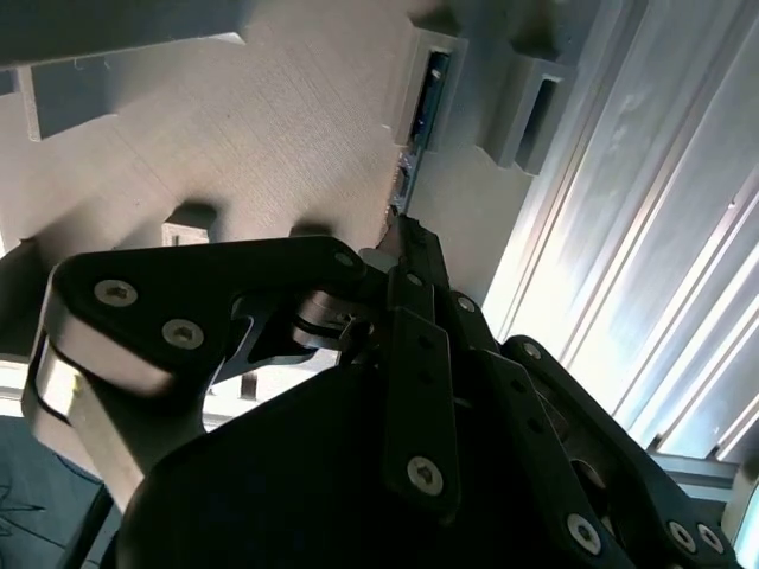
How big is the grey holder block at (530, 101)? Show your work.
Actual size ≈ 3.4 cm
Edge pixels: (507, 167), (545, 60)
Size in the image = √((545 - 507)² + (167 - 60)²) = 114 px
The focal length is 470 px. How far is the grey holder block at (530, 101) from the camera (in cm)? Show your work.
Depth = focal length × actual size / size in the image = 470 × 3.4 / 114 = 14.0 cm
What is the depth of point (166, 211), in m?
0.189
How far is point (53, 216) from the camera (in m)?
0.189
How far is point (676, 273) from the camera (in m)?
0.213
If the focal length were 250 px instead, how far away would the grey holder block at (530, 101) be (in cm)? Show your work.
Depth = focal length × actual size / size in the image = 250 × 3.4 / 114 = 7.5 cm
